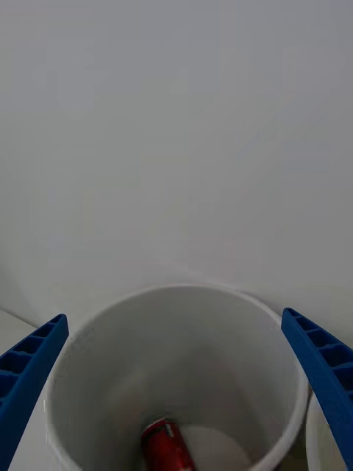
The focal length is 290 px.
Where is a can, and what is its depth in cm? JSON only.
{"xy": [167, 445], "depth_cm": 35.2}
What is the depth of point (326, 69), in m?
0.194
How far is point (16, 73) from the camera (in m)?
0.347
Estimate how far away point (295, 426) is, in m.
0.179
